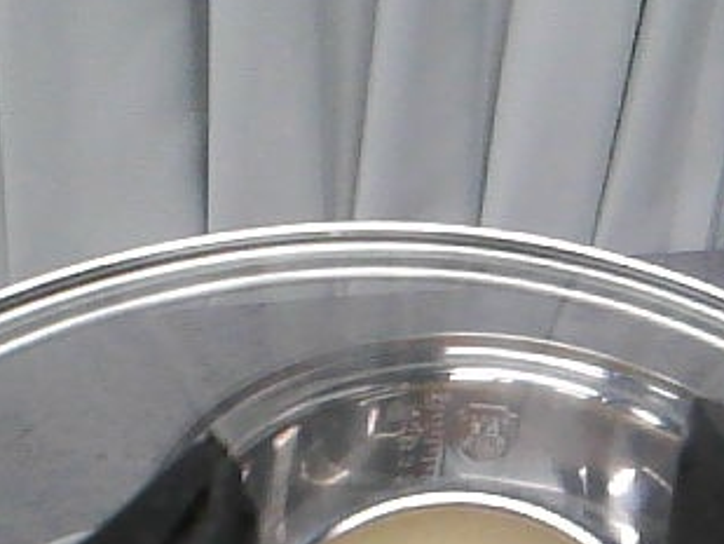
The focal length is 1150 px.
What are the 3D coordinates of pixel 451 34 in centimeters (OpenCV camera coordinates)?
(5.6, -15.1, 72.7)

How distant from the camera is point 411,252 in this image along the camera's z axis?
0.203 metres

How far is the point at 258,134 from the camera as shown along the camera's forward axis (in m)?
0.714

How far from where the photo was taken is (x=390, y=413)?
0.642ft

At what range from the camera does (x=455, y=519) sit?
10.6cm

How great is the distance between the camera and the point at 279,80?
0.700 m

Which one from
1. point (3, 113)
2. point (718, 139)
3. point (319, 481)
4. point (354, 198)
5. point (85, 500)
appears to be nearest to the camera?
point (319, 481)

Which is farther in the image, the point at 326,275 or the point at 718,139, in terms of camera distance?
the point at 718,139

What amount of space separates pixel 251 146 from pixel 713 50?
0.330 m

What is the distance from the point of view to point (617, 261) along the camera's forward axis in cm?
19.9

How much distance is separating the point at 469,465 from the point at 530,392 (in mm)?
17

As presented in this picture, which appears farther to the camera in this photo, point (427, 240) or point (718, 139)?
point (718, 139)

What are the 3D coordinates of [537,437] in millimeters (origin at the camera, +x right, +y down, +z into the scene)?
(30, 28, 194)

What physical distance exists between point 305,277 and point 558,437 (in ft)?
0.173

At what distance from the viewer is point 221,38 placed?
0.674 meters

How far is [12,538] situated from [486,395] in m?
0.414

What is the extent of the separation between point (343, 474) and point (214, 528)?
0.288ft

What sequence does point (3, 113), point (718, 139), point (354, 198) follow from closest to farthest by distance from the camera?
point (3, 113)
point (354, 198)
point (718, 139)

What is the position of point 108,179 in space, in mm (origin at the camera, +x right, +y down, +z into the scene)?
(-149, -55, 706)

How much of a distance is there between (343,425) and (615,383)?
0.152 ft

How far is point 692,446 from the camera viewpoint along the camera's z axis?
122 mm

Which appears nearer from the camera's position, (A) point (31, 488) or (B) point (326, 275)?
(B) point (326, 275)

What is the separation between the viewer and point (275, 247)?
0.204 meters
